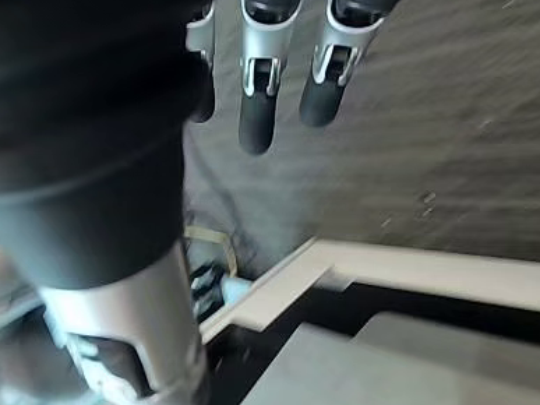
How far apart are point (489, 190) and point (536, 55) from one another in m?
0.211

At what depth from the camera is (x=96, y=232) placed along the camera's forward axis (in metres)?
0.063

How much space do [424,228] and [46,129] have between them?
85.8 centimetres

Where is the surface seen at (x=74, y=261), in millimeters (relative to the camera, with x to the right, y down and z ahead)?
(-32, 10, 65)

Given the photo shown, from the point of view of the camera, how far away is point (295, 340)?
19.78 inches

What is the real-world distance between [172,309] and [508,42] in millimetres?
719

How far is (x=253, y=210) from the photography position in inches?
45.57

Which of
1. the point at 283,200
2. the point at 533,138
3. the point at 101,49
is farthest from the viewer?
the point at 283,200

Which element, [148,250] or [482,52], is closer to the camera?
[148,250]

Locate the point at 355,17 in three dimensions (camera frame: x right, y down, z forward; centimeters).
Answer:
(2.6, -5.7, 13.8)

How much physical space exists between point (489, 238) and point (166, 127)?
810 mm

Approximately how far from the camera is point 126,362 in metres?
0.078

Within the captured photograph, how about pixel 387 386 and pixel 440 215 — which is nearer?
pixel 387 386

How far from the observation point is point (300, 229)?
1066 millimetres

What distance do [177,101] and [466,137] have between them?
75.6 cm

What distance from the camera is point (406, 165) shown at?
0.824m

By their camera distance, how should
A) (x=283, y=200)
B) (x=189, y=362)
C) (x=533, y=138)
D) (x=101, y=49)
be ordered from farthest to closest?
(x=283, y=200) → (x=533, y=138) → (x=189, y=362) → (x=101, y=49)

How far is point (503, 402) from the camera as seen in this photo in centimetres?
37.6

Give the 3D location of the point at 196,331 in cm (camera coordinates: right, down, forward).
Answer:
(-1.6, 2.9, 9.2)

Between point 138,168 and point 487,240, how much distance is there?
81.5 cm

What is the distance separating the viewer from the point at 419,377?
0.418 meters

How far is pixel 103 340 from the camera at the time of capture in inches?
2.95

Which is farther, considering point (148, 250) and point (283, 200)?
point (283, 200)
